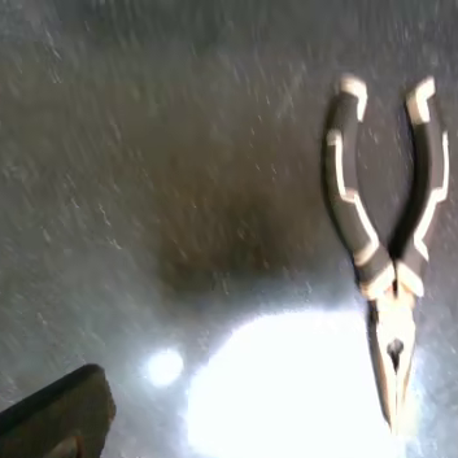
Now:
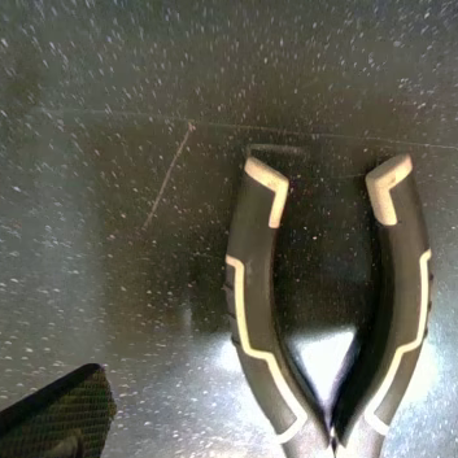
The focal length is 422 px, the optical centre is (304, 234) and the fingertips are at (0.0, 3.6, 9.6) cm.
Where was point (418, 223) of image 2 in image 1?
[440, 125]
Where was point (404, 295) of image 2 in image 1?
[434, 164]
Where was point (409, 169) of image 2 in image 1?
[434, 90]
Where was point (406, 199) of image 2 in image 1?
[433, 109]
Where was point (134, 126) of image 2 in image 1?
[270, 66]
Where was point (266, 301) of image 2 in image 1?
[354, 164]
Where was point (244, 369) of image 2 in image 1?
[333, 214]
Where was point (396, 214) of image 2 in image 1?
[429, 115]
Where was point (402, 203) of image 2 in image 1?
[431, 110]
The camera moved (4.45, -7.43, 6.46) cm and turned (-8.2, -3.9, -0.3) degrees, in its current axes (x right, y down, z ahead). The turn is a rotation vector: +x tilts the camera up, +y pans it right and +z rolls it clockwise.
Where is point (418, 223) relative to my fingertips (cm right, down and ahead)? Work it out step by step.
Same point in image 1: (440, 125)
Lens distortion: small
Without the rotation = (440, 125) rotated by (8.2, 3.9, 0.3) degrees = (481, 55)
Disparity in y = 55 - 223 = -168 px
Pixels from centre = 55 - 234 = -179 px
Depth = (focal length * move down - pixels from centre * move ahead) / disparity = (422 * (-7.43) - (-179) * 6.46) / (-168) = (-3135.46 - (-1156.34)) / (-168) = -1979.12 / (-168) = 11.8 cm
Right of the camera = (x - centre x) * depth / focal length = (418 - 304) * 11.8 / 422 = 3.2 cm
Down from the camera = (y - centre y) * depth / focal length = (223 - 234) * 11.8 / 422 = -0.3 cm
From the fingertips = (right, down, depth) - fingertips = (3.2, -0.3, 11.8) - (0.0, 3.6, 9.6) = (3.2, -3.9, 2.2) cm
Is that point where the fingertips would close? no
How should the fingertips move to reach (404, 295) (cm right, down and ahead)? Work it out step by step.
Same point in image 1: (434, 164)
Lens distortion: small
Without the rotation = (434, 164) rotated by (8.2, 3.9, 0.3) degrees = (472, 98)
Disparity in y = 98 - 295 = -197 px
Pixels from centre = 98 - 234 = -136 px
Depth = (focal length * move down - pixels from centre * move ahead) / disparity = (422 * (-7.43) - (-136) * 6.46) / (-197) = (-3135.46 - (-878.56)) / (-197) = -2256.9 / (-197) = 11.5 cm
Right of the camera = (x - centre x) * depth / focal length = (404 - 304) * 11.5 / 422 = 2.7 cm
Down from the camera = (y - centre y) * depth / focal length = (295 - 234) * 11.5 / 422 = 1.7 cm
From the fingertips = (right, down, depth) - fingertips = (2.7, 1.7, 11.5) - (0.0, 3.6, 9.6) = (2.7, -1.9, 1.9) cm
Is that point where the fingertips would close? no
